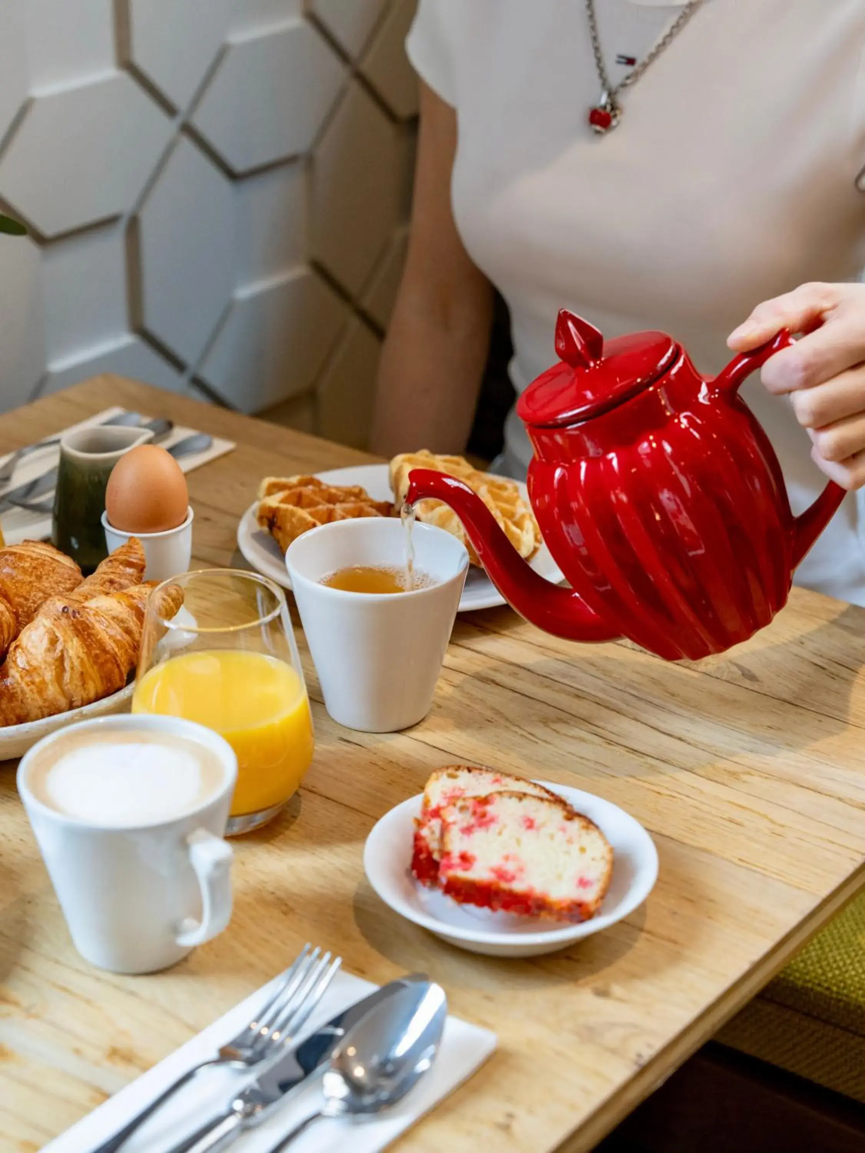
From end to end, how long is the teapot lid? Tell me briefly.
8.2 cm end to end.
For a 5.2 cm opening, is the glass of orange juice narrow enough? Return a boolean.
False
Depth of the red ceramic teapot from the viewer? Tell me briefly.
The camera is 97.9 cm from the red ceramic teapot.
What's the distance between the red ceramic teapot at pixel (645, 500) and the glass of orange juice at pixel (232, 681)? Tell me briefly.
roughly 21.9 cm
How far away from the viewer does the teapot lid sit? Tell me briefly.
98.6 cm, roughly.
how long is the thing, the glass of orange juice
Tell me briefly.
12.2 cm or so.
